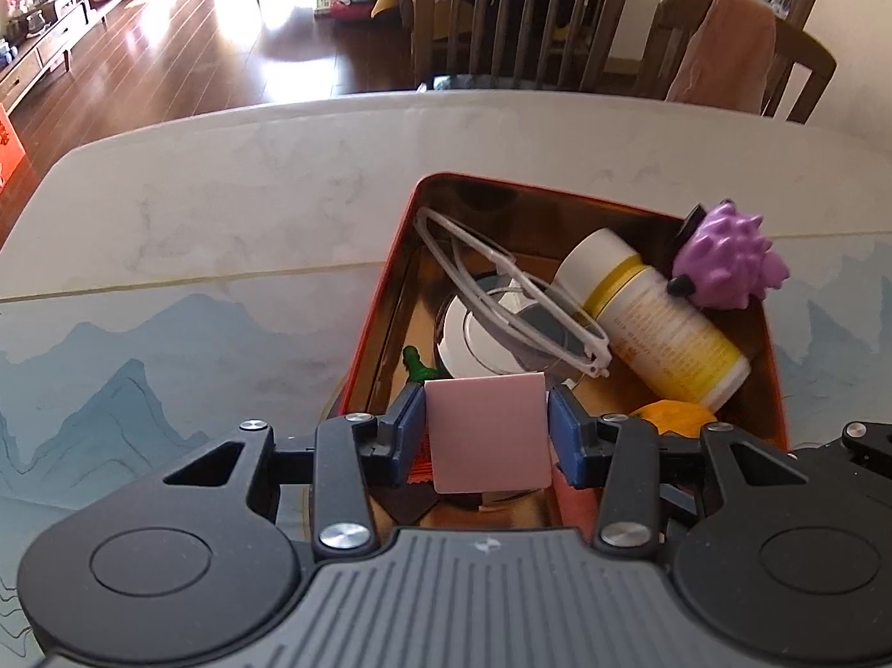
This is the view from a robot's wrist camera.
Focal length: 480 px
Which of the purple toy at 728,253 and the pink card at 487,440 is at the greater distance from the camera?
The purple toy
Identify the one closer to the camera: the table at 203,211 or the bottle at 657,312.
The bottle
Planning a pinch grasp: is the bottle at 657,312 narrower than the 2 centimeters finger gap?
No
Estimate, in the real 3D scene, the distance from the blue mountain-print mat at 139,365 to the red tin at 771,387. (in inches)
Approximately 12.7 inches
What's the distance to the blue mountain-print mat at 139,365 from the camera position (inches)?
Approximately 8.4 inches
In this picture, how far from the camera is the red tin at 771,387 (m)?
Approximately 0.188 meters
